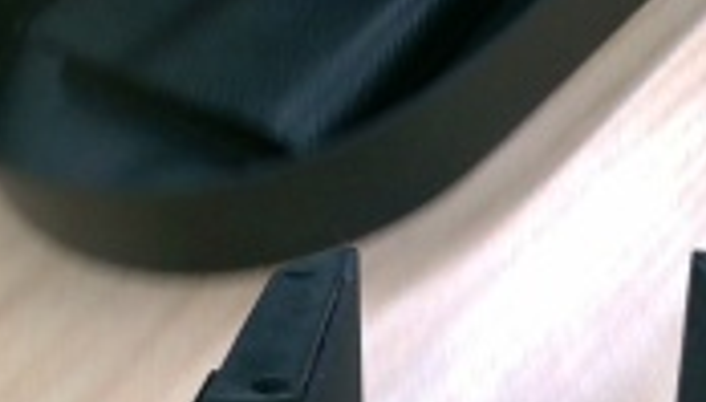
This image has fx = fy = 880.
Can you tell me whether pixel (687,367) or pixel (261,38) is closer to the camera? Pretty sure it's pixel (687,367).
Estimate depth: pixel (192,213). 17.3 cm, roughly.
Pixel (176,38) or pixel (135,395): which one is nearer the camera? Pixel (135,395) sits closer.
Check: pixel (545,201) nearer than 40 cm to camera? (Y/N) Y
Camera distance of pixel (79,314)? Looks like 19.3 cm.
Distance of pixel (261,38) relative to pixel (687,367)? The distance is about 13.0 cm.
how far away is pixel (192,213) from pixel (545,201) Around 7.2 cm.
